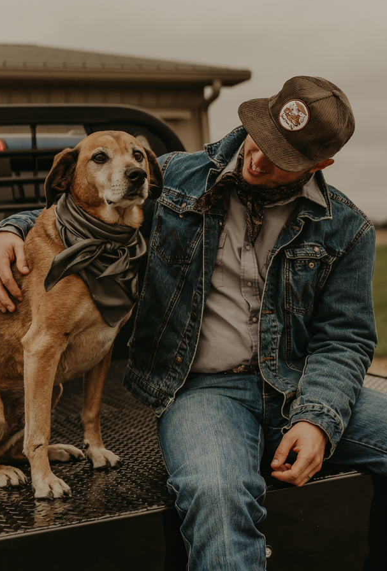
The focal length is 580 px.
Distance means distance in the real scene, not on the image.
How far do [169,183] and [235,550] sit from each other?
1.43m

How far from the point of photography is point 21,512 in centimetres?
166

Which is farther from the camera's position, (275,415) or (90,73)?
(90,73)

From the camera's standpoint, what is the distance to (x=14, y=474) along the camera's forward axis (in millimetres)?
2010

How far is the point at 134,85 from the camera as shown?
10.4 metres

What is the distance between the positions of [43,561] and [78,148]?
144 centimetres

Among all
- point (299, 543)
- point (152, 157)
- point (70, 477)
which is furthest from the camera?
point (152, 157)

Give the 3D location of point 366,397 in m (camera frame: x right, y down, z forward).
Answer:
(0.65, 0.42, 2.15)

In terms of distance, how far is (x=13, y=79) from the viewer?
367 inches

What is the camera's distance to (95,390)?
7.55ft

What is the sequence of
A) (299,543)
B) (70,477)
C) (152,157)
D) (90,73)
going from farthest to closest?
(90,73) > (152,157) > (70,477) > (299,543)

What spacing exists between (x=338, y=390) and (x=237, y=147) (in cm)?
103

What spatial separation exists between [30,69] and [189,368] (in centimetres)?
842

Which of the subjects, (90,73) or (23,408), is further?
(90,73)

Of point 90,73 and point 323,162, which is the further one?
point 90,73

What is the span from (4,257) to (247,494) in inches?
47.9

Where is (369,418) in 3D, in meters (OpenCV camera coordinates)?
(0.63, 0.48, 2.04)

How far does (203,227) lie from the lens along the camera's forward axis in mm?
2210

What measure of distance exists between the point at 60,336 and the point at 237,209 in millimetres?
843

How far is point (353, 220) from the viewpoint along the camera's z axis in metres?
2.29

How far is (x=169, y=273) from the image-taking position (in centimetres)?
223

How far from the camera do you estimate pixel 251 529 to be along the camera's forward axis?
61.6 inches

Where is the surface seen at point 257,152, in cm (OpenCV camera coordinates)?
(23, -48, 208)
